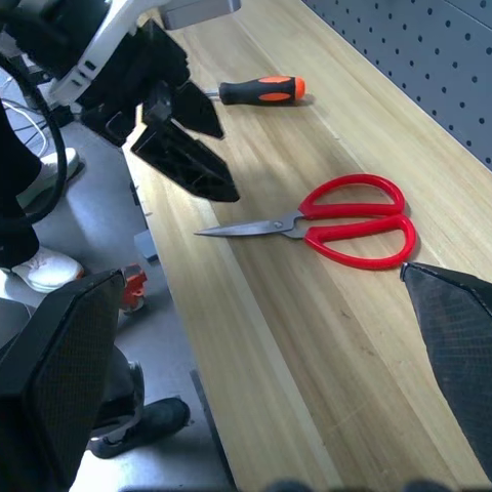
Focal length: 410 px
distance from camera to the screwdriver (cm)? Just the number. 39.9
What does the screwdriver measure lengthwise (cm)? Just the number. 10.1
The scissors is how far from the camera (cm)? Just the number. 31.1
